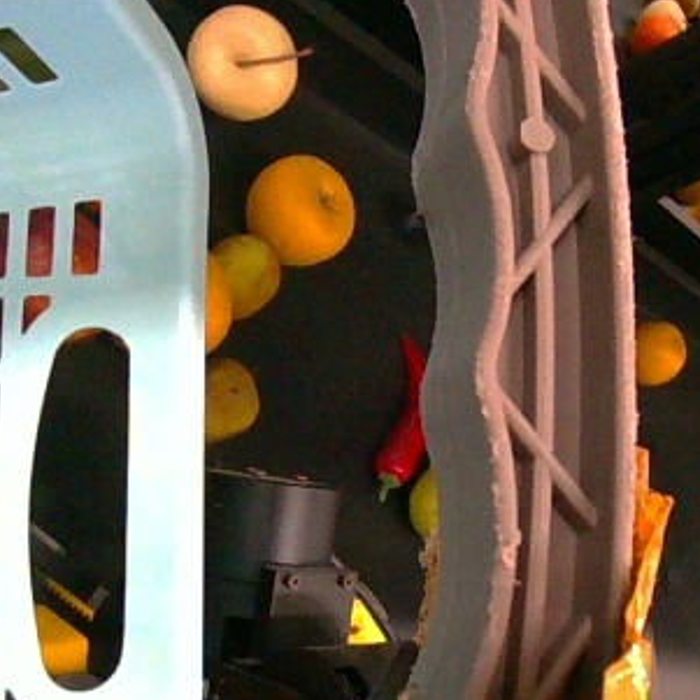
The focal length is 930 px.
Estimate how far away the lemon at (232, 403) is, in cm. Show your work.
Real size ≈ 4.9 cm
Endpoints: (232, 361), (232, 436)
Size in pixels = 436 − 361 = 75 px
Distance from the camera = focal length × real size / size in pixels = 930 × 4.9 / 75 = 60.8 cm
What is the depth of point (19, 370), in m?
0.281
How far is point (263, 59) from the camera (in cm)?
67.7
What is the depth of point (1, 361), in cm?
28.2
